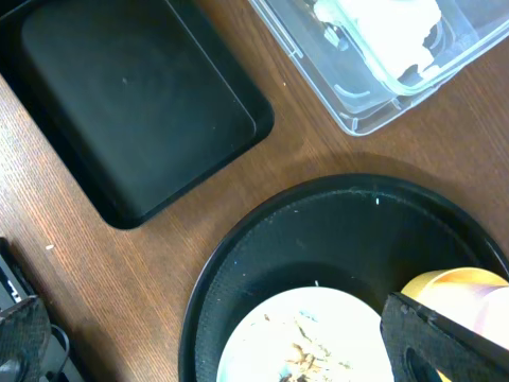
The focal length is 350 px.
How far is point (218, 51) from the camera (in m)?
0.363
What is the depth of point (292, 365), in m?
0.349
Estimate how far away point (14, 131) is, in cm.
34.7
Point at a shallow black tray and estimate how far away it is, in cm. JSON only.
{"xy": [352, 232], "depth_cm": 36.5}
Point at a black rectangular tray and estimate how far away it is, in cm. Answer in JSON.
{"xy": [147, 106], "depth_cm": 35.7}
